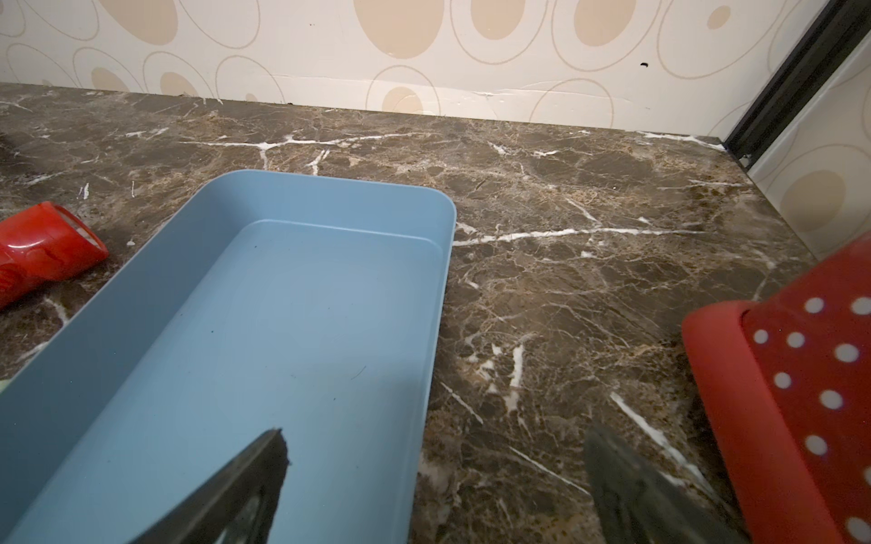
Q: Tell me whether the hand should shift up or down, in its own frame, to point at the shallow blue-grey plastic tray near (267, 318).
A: down
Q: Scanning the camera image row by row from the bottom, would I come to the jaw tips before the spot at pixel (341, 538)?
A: no
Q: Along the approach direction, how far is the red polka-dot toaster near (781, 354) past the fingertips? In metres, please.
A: 0.042 m
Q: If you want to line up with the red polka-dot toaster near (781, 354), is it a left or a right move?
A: right
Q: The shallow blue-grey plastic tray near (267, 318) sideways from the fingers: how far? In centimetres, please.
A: left by 11.1 cm
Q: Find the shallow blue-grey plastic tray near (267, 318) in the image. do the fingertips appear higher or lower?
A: lower
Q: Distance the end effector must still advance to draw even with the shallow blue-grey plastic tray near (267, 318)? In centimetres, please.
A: 10.3 cm
